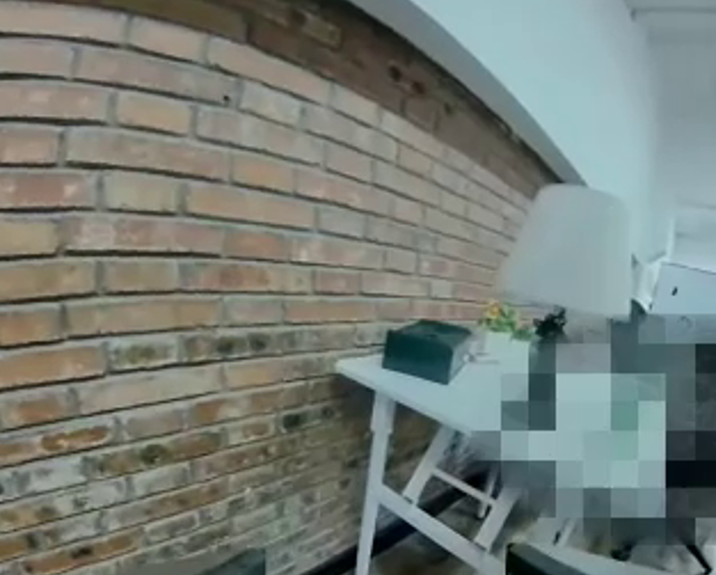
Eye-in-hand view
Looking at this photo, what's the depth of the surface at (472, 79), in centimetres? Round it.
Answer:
The surface at (472, 79) sits about 80 cm away.
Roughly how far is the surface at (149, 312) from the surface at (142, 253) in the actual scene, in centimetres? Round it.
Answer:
Roughly 9 cm in a straight line.
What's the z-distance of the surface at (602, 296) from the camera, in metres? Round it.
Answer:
Depth: 0.40 m.
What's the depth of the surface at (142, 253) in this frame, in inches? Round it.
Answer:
Its depth is about 19 in.
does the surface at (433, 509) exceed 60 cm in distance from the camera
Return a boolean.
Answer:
true
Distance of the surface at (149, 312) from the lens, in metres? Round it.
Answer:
The surface at (149, 312) sits about 0.51 m away.
